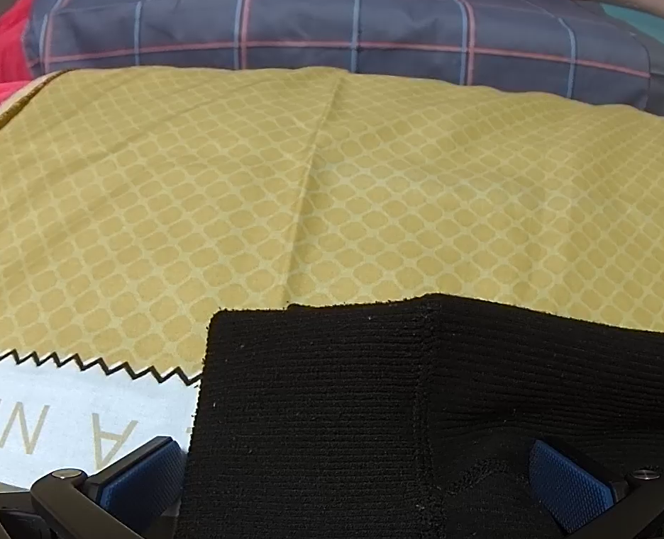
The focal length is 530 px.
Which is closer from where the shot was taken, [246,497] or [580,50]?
[246,497]

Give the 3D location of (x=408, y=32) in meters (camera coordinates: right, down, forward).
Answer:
(0.106, -0.345, 0.708)

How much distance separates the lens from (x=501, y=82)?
720 mm

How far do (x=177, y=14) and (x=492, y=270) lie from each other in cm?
70.4

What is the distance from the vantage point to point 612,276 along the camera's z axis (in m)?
0.21

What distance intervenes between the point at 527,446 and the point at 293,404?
0.07 m

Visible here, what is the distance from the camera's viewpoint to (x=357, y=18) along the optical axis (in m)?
0.71

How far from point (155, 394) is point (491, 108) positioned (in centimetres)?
26.6

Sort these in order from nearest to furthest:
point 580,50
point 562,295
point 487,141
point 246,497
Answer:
point 246,497, point 562,295, point 487,141, point 580,50

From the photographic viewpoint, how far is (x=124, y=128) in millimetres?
280

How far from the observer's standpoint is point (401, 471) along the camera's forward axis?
5.09 inches

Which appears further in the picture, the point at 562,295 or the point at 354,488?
the point at 562,295

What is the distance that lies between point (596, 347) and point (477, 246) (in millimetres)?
86

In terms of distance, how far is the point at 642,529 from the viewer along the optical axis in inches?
2.69

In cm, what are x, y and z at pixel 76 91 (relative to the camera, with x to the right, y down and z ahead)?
(-17.6, -12.7, 32.3)

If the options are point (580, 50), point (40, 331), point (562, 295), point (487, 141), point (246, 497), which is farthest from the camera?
point (580, 50)

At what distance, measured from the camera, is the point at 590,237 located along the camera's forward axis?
9.05 inches

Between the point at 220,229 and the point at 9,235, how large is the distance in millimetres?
106

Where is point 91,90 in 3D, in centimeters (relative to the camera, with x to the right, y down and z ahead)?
(-16.4, -12.5, 32.2)

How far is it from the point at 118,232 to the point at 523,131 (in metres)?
0.23

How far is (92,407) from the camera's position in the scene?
0.509ft

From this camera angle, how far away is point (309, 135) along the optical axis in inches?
10.64

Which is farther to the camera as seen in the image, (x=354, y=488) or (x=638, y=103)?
(x=638, y=103)
